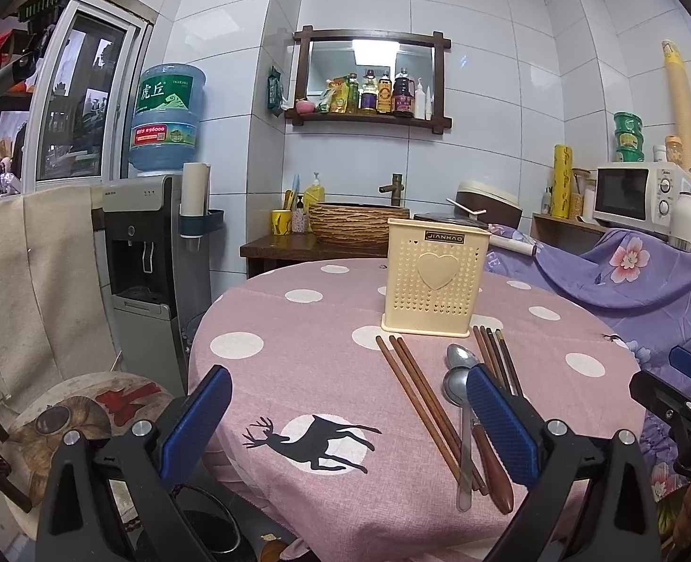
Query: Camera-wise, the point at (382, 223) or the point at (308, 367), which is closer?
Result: the point at (308, 367)
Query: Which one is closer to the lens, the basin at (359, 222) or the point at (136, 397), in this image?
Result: the point at (136, 397)
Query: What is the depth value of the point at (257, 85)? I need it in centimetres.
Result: around 87.1 centimeters
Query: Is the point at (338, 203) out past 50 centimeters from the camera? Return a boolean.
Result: true
